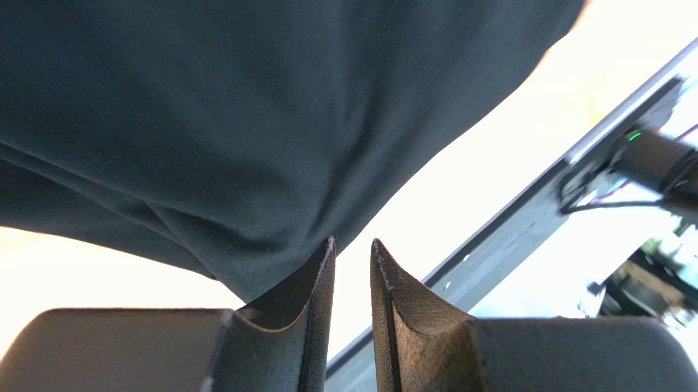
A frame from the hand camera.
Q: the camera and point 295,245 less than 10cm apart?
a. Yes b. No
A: b
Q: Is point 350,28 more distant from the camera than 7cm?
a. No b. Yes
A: b
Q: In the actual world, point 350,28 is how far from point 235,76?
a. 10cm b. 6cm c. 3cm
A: b
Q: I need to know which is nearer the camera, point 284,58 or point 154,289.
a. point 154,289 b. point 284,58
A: b
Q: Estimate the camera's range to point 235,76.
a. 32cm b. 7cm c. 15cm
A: c
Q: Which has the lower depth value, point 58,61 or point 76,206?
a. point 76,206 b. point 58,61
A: b
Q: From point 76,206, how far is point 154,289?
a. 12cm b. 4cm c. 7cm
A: c
